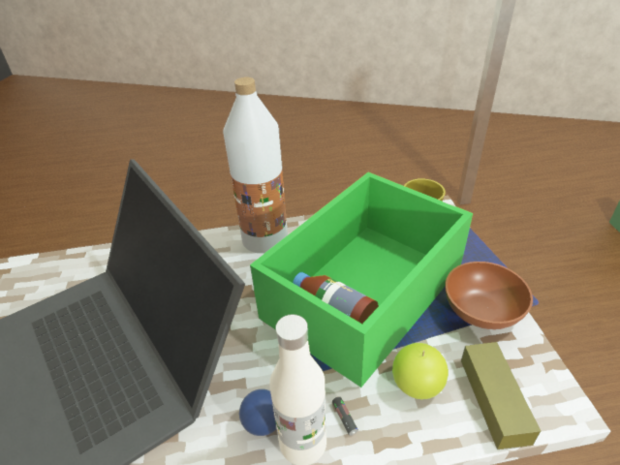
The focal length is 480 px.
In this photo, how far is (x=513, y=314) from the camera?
0.74 metres

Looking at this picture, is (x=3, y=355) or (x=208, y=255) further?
(x=3, y=355)

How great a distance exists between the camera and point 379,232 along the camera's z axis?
0.91 m

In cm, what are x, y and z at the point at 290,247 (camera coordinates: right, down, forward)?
(-3.1, 2.3, 73.5)

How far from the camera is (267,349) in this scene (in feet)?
2.37

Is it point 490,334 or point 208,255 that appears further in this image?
point 490,334

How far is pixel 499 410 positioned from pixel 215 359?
0.36 meters

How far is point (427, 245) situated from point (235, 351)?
1.235 ft

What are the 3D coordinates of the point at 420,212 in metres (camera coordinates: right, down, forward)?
(0.189, -0.034, 0.815)

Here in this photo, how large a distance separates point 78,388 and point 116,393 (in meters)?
0.06

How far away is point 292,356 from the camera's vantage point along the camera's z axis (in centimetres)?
46.8

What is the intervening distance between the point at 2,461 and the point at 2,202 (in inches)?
90.12

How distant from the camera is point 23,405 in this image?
0.65m

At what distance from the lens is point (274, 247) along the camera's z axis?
2.346 ft

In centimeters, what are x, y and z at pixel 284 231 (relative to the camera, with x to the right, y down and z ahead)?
(-4.7, -0.3, 88.2)

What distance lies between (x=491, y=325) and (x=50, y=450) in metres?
0.61

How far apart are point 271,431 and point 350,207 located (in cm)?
39.6

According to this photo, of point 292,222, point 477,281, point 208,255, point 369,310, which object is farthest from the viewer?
point 292,222

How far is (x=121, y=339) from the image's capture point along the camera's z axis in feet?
2.39

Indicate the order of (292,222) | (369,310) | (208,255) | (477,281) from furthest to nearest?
1. (292,222)
2. (477,281)
3. (369,310)
4. (208,255)

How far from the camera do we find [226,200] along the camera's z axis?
2.43m

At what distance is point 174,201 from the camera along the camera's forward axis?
243.3cm
